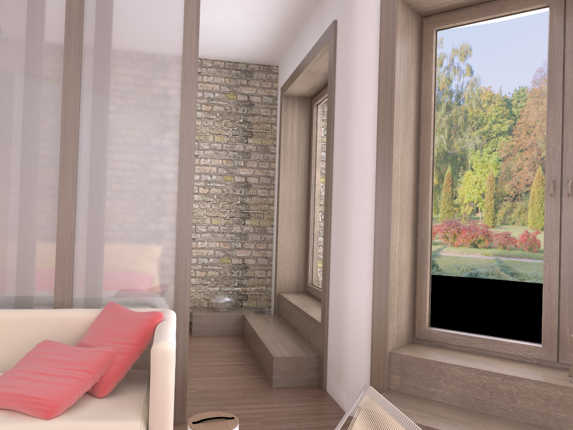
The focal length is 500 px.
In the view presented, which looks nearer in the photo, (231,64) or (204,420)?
(204,420)

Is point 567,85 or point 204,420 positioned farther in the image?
point 567,85

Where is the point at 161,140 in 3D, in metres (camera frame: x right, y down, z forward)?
(-0.79, -0.47, 3.12)

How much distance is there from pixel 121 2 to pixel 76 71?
52 cm

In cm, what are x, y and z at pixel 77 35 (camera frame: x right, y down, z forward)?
(-127, -109, 301)

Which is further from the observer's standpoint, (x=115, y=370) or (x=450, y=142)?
(x=450, y=142)

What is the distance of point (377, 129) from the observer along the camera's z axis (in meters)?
3.25

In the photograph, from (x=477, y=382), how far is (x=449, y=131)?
1608 millimetres

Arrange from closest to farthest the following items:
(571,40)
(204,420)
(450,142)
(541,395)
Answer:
(204,420), (541,395), (571,40), (450,142)

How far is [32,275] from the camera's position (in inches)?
118

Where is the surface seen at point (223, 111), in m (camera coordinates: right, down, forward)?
(-0.77, -1.26, 6.03)

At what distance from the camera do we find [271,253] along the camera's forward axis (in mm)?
6138

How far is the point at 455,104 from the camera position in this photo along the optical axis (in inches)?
131

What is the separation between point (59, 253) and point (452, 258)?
2495mm

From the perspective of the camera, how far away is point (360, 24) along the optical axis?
3382 millimetres

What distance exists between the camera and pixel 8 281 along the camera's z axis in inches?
117

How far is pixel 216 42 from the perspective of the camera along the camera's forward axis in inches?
215

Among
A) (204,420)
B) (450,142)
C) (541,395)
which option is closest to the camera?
(204,420)

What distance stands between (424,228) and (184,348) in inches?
70.1

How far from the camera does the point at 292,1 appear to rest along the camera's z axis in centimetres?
438

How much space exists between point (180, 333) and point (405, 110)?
6.76 ft

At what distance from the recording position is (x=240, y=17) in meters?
4.77

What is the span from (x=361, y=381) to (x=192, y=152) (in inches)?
73.2
